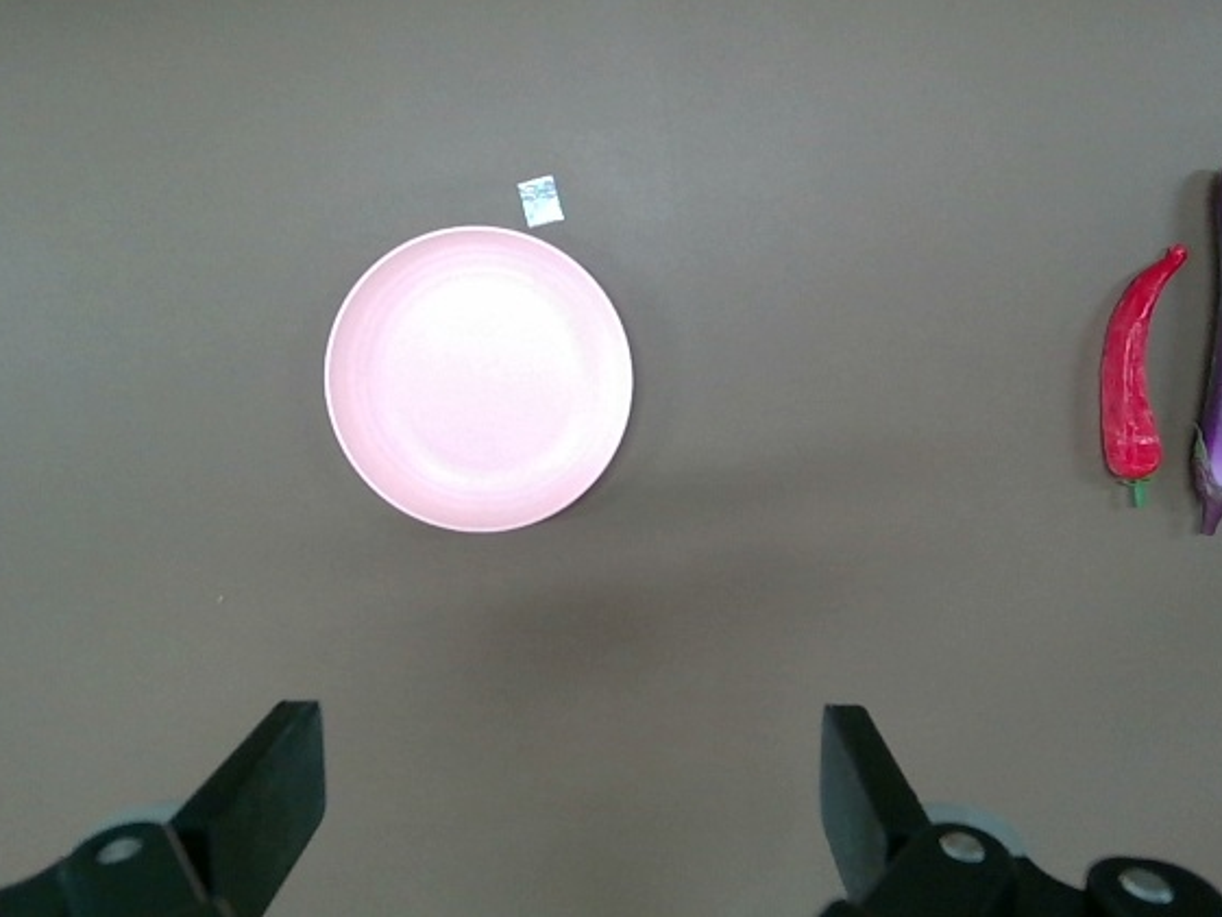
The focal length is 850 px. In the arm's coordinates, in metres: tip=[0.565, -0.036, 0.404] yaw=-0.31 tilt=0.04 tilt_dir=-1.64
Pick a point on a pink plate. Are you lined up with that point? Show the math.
Pink plate: pixel (478, 356)
Spot straight below the gripper: (606, 424)
Error right in the picture ≈ -0.084 m
Error up in the picture ≈ 0.046 m
Picture right, in the arm's axes = (cos(yaw), sin(yaw)) = (cos(-0.31), sin(-0.31)) = (0.952, -0.305)
Picture up, in the arm's axes = (-sin(yaw), cos(yaw)) = (0.305, 0.952)
Move = error right × picture right + error up × picture up = -0.084 × (0.952, -0.305) + 0.046 × (0.305, 0.952) = (-0.066, 0.069) m
New position = tip + move = (0.565, -0.036) + (-0.066, 0.069) = (0.499, 0.033) m
Length of the move = √((-0.066)² + 0.069²) = 0.095 m
Lined up (within 0.02 m)? 0.095 ≥ 0.02, so no
